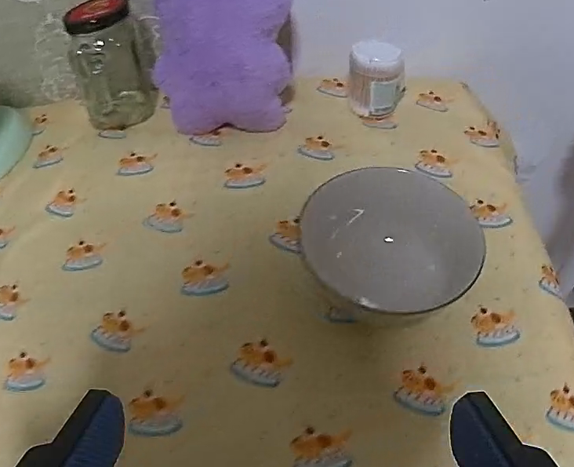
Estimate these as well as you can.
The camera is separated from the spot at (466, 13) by 0.509 meters.
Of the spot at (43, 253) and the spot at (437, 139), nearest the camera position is the spot at (43, 253).
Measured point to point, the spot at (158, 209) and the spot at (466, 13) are 0.417 meters apart.
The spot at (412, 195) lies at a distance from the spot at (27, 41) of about 0.493 meters.
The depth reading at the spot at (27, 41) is 0.508 meters.
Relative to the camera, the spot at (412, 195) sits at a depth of 0.354 meters.
